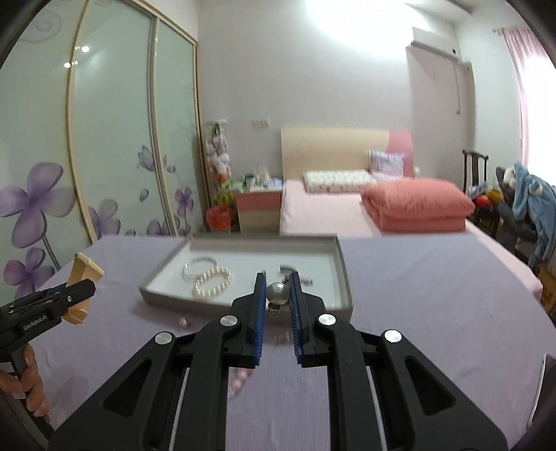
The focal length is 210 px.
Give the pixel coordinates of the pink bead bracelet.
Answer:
(240, 380)

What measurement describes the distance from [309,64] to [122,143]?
188.2 cm

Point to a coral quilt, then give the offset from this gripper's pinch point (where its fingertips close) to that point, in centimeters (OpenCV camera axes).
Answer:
(417, 205), offset (77.1, -14.8, 87.4)

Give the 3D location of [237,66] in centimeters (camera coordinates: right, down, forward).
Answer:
(-42.8, -169.2, 178.9)

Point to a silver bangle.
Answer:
(198,269)

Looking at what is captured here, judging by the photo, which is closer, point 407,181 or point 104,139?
point 104,139

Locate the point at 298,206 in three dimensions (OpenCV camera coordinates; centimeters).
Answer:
(15.1, -13.6, 154.6)

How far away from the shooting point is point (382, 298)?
0.29 meters

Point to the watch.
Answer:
[84, 269]

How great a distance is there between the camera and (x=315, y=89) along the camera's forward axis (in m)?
1.85

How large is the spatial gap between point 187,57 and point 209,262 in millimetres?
2293

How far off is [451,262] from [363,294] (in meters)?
0.23

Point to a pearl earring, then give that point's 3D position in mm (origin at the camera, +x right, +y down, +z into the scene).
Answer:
[277,293], at (0, 38, 116)

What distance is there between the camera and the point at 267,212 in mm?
2054

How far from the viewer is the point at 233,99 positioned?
1945 millimetres

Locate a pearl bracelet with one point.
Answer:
[214, 286]

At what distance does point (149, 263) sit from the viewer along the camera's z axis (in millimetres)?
412

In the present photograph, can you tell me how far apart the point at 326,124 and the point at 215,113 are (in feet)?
3.86

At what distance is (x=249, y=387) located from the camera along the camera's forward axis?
7.02 inches

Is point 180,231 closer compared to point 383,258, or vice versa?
point 383,258

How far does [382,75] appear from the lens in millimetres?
1696

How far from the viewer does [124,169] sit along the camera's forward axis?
3.441ft

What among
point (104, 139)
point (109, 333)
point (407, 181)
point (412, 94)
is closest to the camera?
point (109, 333)
